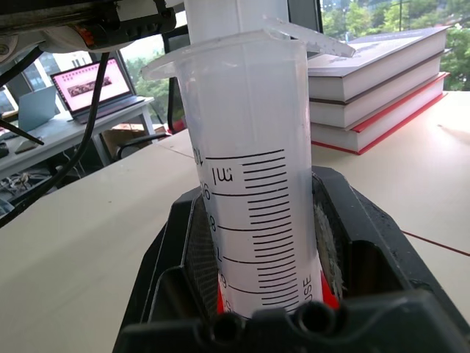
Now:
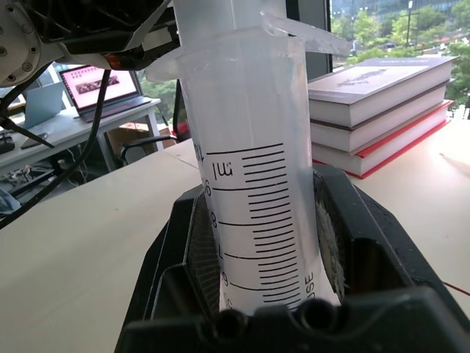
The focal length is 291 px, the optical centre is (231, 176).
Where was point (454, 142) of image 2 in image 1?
[453, 114]
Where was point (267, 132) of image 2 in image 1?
moved
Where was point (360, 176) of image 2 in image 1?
[357, 152]
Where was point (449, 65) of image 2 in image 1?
[443, 36]
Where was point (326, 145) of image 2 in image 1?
[320, 123]
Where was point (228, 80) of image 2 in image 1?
moved
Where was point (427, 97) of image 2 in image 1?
[421, 70]
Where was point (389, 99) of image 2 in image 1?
[383, 72]
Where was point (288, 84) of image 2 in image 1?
moved
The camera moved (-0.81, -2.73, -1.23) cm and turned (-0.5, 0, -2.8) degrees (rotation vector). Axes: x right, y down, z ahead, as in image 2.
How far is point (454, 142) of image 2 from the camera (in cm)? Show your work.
In image 1: (453, 114)
Lens distortion: small
Corrected for the turn = (453, 114) rotated by (0.5, 0, 2.8) degrees = (456, 122)
Disparity in y = 122 − 142 = -20 px
Pixels from centre = 122 − 176 = -54 px
Depth = (focal length × move down − pixels from centre × move ahead) ÷ disparity = (291 × (-2.73) − (-54) × (-1.23)) ÷ (-20) = (-794.43 − 66.42) ÷ (-20) = -860.85 ÷ (-20) = 43.0 cm
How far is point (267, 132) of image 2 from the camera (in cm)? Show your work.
In image 1: it moved, so can't triangulate
Depth by eye ≈ 7.3 cm
